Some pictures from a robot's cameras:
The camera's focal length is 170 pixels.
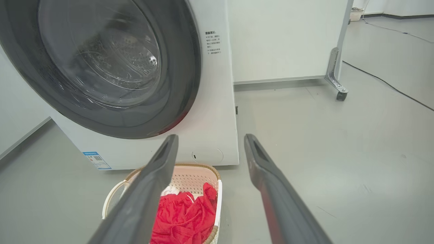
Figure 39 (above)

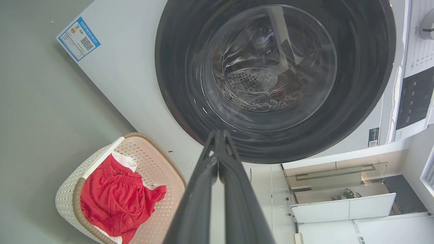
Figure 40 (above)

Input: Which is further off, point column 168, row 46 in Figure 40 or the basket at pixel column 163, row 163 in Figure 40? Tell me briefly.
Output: The basket at pixel column 163, row 163 in Figure 40 is farther.
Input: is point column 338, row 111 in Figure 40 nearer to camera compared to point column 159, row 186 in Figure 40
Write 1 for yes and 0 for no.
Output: 1
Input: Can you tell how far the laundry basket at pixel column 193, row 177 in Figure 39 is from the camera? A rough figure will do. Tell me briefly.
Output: I'd estimate 52 cm.
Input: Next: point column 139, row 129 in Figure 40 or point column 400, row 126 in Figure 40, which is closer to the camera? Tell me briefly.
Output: Point column 400, row 126 in Figure 40, by the look of it.
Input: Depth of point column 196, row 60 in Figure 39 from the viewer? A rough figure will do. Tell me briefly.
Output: 37 cm from the camera.
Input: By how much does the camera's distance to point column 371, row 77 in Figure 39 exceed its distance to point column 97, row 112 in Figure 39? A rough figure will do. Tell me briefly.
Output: It's 56 cm farther away.
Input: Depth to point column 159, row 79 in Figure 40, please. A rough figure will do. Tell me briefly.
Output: About 38 cm.
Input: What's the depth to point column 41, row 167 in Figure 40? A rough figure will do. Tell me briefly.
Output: Looks like 33 cm.
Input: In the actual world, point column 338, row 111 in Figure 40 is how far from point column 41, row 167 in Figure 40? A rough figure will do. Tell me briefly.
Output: Roughly 65 cm in a straight line.
